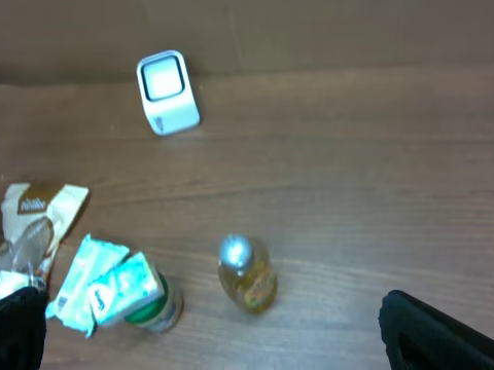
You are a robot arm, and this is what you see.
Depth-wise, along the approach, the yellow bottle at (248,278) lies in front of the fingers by 7.3 inches.
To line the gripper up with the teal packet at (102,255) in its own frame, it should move 6.9 inches left and 8.9 inches down.
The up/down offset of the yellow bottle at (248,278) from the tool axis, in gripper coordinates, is 5.8 inches down.
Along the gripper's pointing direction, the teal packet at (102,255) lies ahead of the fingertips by 12.7 inches.
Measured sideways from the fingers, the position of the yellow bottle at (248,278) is 1.0 inches right.
